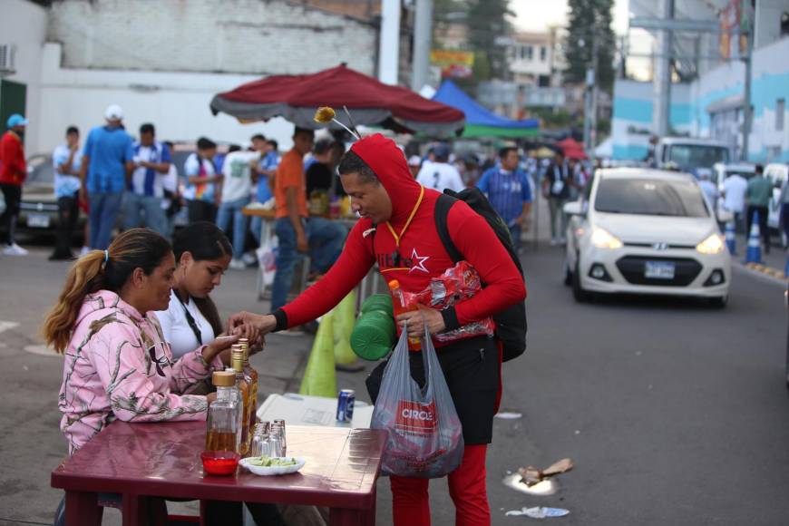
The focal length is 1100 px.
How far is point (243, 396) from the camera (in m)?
3.936
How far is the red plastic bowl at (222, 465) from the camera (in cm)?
347.9
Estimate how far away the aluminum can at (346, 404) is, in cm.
626.2
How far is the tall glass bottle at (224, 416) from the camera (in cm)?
366.4
